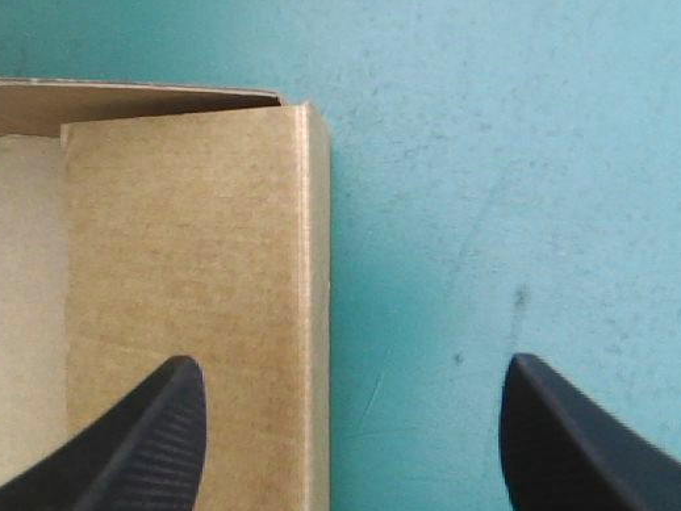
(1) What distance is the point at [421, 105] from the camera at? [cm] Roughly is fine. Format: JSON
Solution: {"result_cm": 29}
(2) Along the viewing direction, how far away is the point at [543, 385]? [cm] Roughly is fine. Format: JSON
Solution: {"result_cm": 11}
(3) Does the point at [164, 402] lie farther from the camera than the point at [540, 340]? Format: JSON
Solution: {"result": false}
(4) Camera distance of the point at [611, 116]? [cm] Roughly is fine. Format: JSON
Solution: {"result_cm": 28}
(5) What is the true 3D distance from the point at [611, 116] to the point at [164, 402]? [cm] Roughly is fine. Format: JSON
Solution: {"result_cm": 25}
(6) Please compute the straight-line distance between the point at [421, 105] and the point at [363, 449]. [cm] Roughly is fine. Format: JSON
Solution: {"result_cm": 16}
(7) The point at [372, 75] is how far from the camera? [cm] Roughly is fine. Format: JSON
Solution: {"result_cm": 29}
